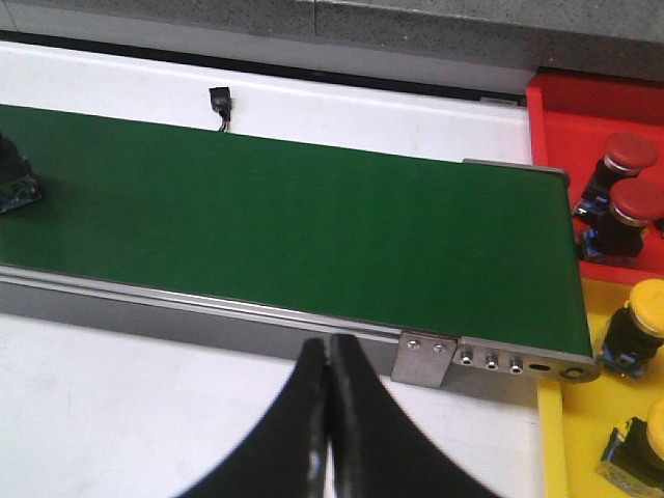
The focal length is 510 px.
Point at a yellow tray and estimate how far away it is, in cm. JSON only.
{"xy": [579, 414], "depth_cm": 33.7}
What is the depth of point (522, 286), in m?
0.320
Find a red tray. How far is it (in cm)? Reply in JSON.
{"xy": [575, 109], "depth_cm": 51.9}
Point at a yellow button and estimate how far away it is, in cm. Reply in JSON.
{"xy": [646, 296], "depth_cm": 30.9}
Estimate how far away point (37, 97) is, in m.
0.542
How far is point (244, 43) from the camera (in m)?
0.548
